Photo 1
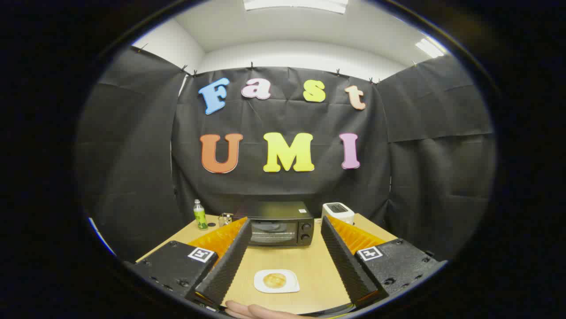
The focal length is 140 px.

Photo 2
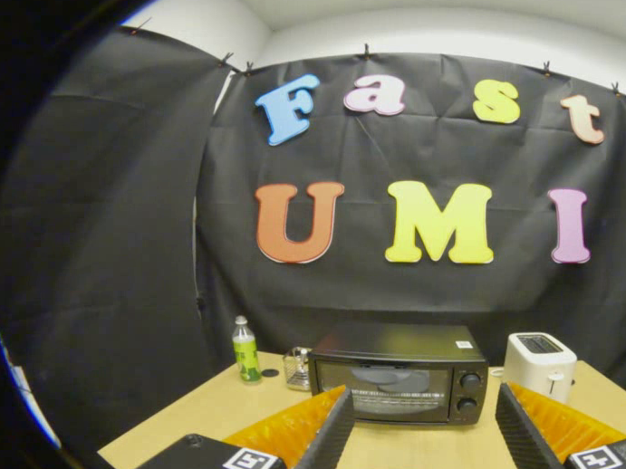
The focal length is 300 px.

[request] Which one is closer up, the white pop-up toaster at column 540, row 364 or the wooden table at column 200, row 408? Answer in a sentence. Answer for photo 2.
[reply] The nearer one is the white pop-up toaster.
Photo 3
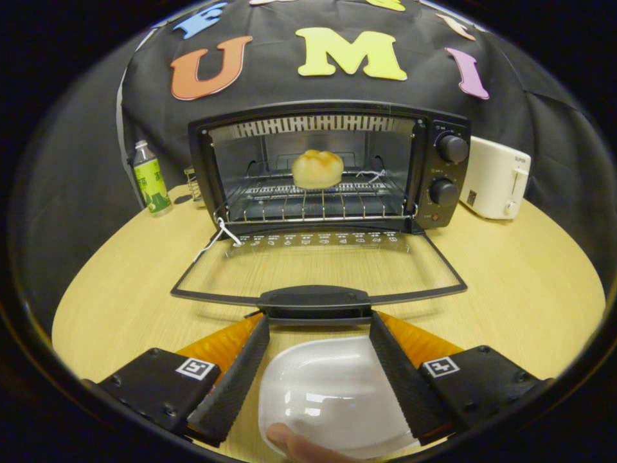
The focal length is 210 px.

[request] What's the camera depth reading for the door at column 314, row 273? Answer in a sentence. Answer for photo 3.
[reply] It's roughly 22.6 centimeters from the lens.
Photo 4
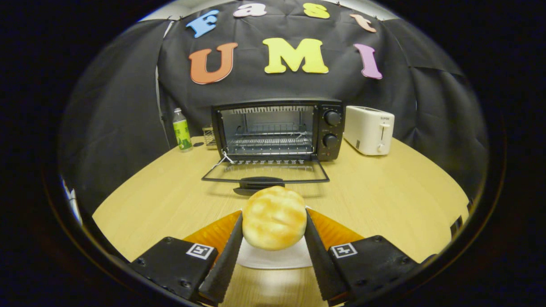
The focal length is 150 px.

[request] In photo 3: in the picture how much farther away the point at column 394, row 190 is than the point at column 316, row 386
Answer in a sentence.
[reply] The gap is 17.7 centimeters.
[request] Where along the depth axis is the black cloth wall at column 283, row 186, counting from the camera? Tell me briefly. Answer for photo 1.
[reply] Close to 95.6 centimeters.
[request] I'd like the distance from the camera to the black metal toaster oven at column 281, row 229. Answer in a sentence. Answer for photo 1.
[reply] I'd say 53.3 centimeters.
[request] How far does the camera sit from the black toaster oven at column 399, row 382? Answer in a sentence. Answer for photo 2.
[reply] It's 44.9 centimeters away.
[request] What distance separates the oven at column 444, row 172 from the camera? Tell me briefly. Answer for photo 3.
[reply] 20.3 centimeters.
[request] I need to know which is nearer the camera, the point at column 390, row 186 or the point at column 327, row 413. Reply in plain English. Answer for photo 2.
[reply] The point at column 327, row 413, by the look of it.
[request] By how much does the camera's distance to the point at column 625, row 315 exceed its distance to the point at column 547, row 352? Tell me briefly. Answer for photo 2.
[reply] Roughly 15.1 centimeters farther from the camera.
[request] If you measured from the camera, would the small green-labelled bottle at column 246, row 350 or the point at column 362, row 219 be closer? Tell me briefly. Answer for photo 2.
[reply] the small green-labelled bottle at column 246, row 350
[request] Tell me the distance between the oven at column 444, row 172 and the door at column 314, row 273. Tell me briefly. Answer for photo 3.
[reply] approx 20.7 centimeters
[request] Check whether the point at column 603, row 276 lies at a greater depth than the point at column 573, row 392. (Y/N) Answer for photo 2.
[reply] Y
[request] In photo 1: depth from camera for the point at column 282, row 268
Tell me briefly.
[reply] Maybe 41.3 centimeters.
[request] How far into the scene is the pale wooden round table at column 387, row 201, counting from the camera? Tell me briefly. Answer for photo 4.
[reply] Around 21.6 centimeters.
